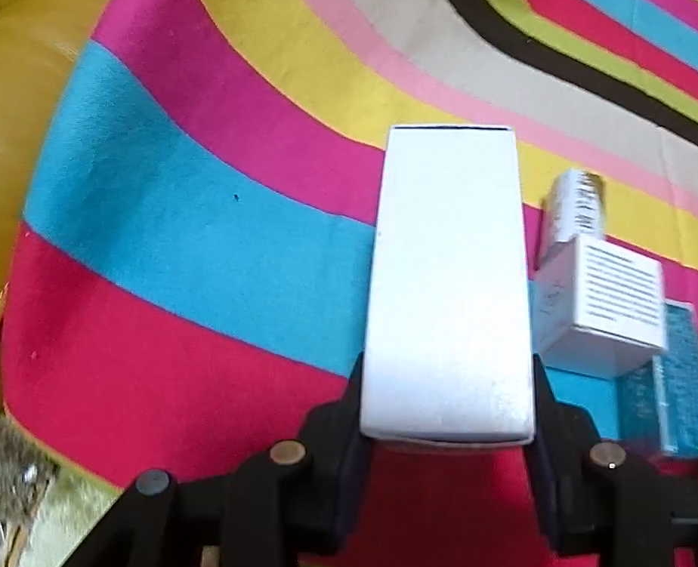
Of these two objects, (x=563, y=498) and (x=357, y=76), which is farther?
(x=357, y=76)

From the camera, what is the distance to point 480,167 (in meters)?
0.113

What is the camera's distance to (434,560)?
134 millimetres

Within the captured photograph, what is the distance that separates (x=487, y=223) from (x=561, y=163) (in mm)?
155

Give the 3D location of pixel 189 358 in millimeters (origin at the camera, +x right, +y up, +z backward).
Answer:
(-57, -27, -156)

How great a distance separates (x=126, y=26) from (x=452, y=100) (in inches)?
6.71

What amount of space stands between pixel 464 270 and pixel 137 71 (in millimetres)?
135

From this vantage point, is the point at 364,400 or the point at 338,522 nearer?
the point at 338,522

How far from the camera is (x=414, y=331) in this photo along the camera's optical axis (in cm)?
10.3

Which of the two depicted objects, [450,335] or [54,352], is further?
[54,352]

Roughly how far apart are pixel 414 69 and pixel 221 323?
16.8 cm

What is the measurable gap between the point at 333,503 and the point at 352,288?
0.108 metres

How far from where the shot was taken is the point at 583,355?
153 millimetres

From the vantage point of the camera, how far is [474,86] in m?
0.244

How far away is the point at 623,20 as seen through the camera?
331 millimetres

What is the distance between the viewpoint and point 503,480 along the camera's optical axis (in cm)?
14.9

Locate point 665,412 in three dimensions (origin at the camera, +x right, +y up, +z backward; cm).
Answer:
(11.3, -5.1, -13.9)

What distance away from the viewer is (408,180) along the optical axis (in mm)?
114

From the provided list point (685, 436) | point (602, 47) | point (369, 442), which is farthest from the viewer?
point (602, 47)

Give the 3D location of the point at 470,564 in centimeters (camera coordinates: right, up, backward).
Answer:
(3.6, -9.7, -13.4)

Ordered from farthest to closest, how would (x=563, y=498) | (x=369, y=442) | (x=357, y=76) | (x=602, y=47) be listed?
(x=602, y=47)
(x=357, y=76)
(x=369, y=442)
(x=563, y=498)

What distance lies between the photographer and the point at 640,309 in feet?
0.462

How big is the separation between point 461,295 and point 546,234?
0.108 m
